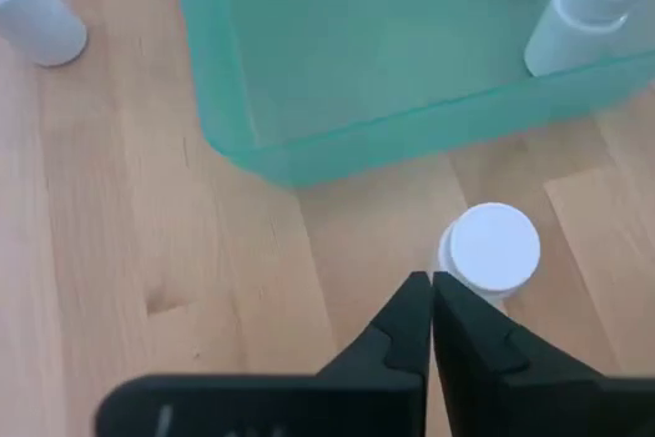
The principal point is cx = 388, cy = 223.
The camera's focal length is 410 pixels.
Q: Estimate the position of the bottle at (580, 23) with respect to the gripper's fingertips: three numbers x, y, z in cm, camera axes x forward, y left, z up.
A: 9.6, -8.8, 12.0
